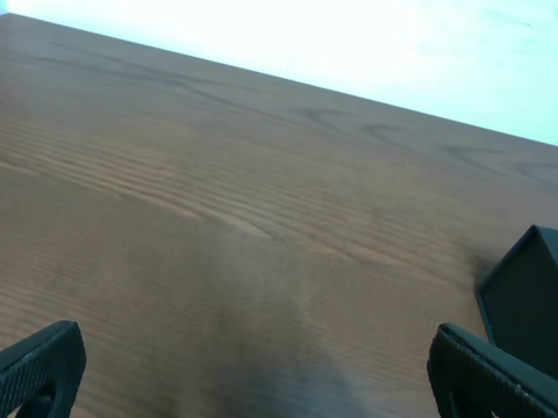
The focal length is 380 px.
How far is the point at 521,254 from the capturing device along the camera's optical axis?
0.29m

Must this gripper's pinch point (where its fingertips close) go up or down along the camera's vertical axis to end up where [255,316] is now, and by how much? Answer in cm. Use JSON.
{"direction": "down", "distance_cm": 4.2}

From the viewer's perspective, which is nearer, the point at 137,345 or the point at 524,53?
the point at 137,345

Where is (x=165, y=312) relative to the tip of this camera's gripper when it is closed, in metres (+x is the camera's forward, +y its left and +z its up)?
(0.160, 0.071, -0.038)

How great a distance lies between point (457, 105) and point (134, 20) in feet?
1.75

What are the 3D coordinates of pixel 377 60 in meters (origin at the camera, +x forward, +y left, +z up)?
(0.588, -0.149, 0.227)

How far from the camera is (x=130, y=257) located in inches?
11.10

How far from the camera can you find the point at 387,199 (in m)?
0.41

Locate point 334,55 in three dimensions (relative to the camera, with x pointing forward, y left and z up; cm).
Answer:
(58.9, -8.4, 23.8)

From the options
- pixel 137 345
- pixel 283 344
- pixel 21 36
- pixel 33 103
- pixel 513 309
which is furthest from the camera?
pixel 21 36

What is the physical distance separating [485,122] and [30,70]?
66.7 centimetres

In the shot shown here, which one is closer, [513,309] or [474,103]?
[513,309]

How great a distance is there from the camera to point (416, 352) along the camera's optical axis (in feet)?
0.90

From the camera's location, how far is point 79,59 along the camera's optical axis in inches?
20.17

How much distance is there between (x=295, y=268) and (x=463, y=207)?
0.736ft

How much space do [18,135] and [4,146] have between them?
0.02m

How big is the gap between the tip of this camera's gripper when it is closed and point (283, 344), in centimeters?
17.1

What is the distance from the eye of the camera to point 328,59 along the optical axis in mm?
595

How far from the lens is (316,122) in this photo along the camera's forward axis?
0.50m

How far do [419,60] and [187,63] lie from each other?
0.35m

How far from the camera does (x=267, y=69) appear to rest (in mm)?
613

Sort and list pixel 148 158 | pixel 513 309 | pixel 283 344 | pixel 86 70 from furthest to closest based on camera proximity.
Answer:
pixel 86 70 > pixel 148 158 > pixel 513 309 > pixel 283 344

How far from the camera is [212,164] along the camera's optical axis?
1.280ft

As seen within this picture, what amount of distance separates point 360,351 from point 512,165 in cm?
39.4

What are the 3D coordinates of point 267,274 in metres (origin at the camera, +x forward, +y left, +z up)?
(0.297, 0.009, -0.052)

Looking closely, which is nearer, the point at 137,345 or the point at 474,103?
the point at 137,345

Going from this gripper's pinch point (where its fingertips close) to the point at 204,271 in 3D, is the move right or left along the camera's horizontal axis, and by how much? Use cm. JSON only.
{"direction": "left", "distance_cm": 5.1}
